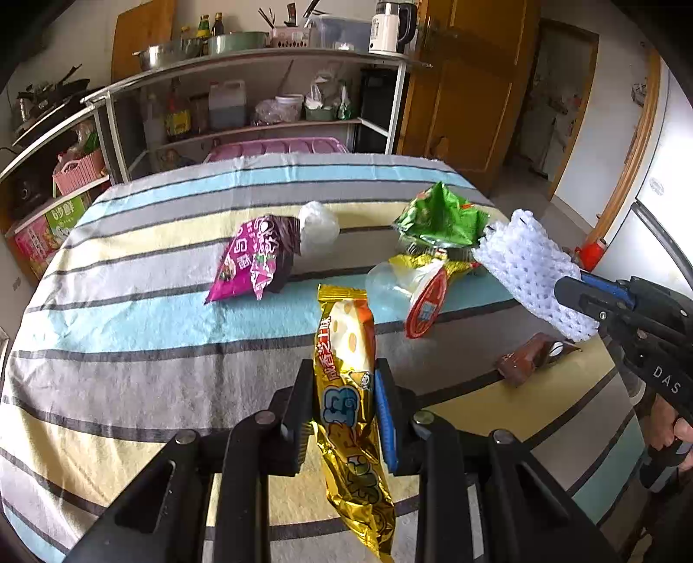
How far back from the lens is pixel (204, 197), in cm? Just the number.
25.5

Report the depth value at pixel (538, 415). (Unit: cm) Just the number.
12.6

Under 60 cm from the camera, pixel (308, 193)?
yes

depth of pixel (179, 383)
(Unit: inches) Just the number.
4.9

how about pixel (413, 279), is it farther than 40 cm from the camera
no

